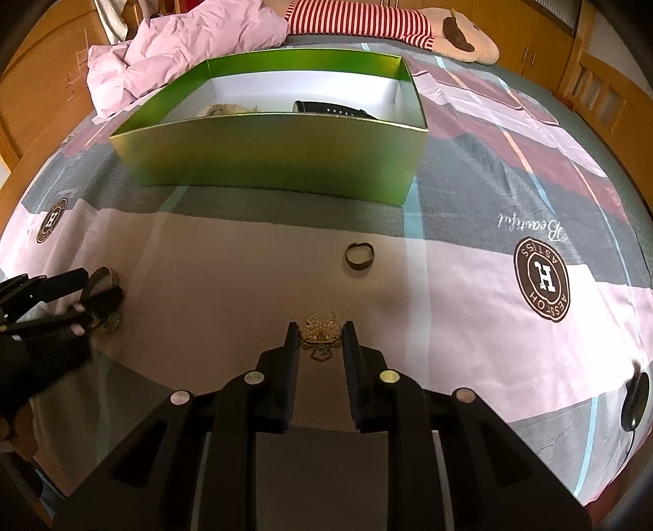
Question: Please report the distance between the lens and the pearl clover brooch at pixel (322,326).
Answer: 11.9 centimeters

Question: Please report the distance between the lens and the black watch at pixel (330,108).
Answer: 23.1 centimeters

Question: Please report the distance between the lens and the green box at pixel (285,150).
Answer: 16.2 centimeters

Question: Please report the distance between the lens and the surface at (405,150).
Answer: 14.4 centimeters

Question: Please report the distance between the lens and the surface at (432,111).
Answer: 26.0 centimeters

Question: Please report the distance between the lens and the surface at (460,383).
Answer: 12.7 centimeters

